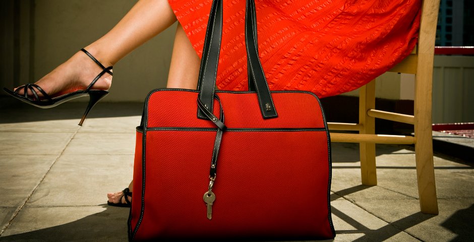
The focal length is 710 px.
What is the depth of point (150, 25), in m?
1.60
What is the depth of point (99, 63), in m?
1.61
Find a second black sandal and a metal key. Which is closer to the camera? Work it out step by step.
Second black sandal: pixel (65, 97), depth ≈ 159.8 cm
Metal key: pixel (209, 202), depth ≈ 134.9 cm
Compare the depths: 134.9 < 159.8
Closer: metal key
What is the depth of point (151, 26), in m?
1.60
